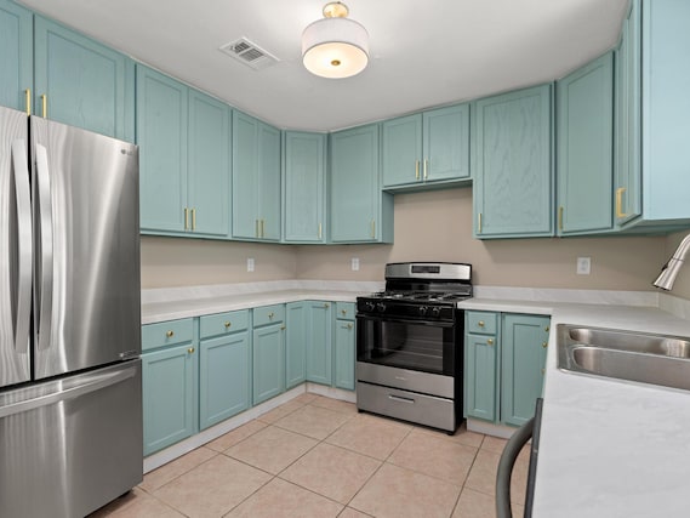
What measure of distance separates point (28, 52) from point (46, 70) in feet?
0.30

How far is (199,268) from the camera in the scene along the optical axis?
2991 mm

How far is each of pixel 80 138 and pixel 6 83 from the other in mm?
463

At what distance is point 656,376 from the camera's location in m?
1.22

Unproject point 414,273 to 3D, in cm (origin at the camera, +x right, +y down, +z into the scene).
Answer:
(62, 13, 331)

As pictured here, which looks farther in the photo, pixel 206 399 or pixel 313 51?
pixel 206 399

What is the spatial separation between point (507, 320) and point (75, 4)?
9.94 ft

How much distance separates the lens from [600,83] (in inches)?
88.3

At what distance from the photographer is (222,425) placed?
8.36 feet

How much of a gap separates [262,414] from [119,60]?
2622 mm

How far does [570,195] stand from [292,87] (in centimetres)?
205

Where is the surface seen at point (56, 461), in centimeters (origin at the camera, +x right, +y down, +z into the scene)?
(-121, 85, 150)

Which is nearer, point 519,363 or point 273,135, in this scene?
point 519,363

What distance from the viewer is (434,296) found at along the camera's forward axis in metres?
2.96

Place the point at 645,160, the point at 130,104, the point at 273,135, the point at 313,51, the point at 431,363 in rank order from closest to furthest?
the point at 645,160
the point at 313,51
the point at 130,104
the point at 431,363
the point at 273,135

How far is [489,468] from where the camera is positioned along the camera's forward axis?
7.21 ft

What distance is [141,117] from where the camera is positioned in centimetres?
224

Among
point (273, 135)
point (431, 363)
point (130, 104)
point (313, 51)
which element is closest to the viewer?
point (313, 51)

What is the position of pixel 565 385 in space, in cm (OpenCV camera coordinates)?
(53, 30, 90)

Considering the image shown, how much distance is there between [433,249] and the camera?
335cm

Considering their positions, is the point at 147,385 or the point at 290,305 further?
the point at 290,305

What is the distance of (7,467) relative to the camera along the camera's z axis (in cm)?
137

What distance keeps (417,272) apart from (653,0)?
2.22 metres
